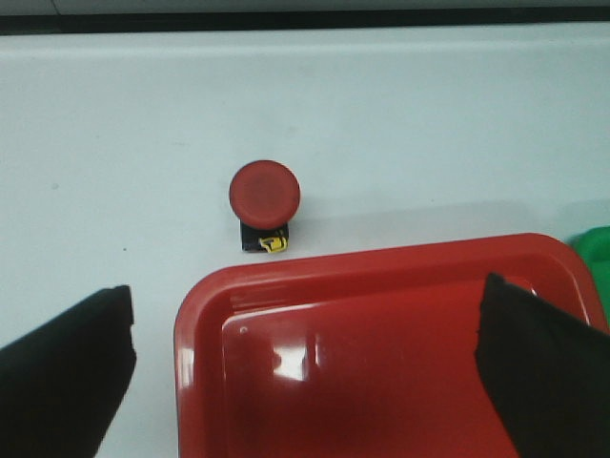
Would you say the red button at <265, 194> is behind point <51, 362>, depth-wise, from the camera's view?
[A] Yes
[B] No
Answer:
A
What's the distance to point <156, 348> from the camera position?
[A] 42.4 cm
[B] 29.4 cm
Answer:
B
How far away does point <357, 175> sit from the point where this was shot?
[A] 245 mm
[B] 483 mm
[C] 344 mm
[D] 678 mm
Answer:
C
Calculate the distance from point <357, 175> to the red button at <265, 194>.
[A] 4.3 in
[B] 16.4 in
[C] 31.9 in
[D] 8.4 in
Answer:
A
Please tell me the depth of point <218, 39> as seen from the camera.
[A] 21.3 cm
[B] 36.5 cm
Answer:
B
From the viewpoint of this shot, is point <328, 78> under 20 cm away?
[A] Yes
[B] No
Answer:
B
